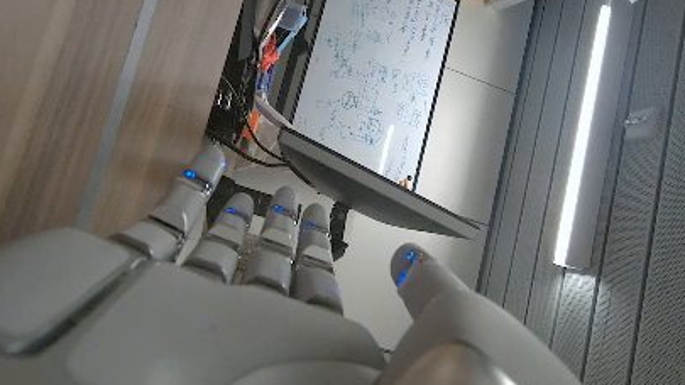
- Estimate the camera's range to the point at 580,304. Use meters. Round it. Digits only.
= 1.7
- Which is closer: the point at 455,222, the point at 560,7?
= point at 455,222
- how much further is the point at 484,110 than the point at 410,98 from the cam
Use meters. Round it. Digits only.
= 0.3
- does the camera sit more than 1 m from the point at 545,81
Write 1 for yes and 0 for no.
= 1
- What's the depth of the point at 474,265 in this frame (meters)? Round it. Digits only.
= 2.4
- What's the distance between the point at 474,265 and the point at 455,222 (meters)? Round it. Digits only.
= 1.9
